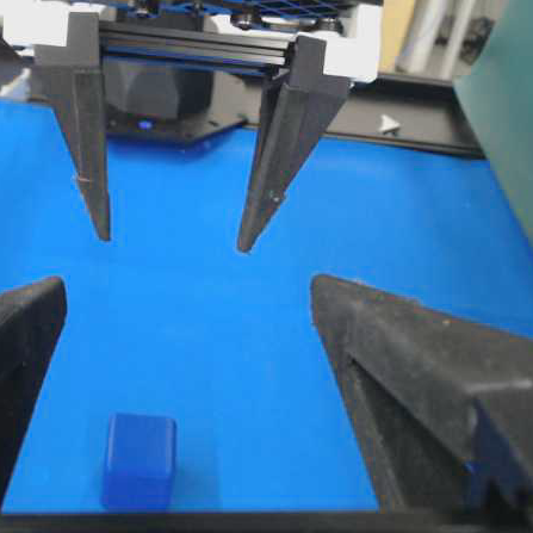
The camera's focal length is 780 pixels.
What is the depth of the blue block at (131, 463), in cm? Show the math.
Actual size ≈ 3.8 cm
Edge pixels: (104, 461), (175, 467)
Size in the image = √((175 − 104)² + (467 − 461)²) = 71 px
Distance from the camera = focal length × actual size ÷ size in the image = 780 × 3.8 ÷ 71 = 41.7 cm
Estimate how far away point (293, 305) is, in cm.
60.2
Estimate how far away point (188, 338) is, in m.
0.554
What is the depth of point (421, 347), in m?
0.103
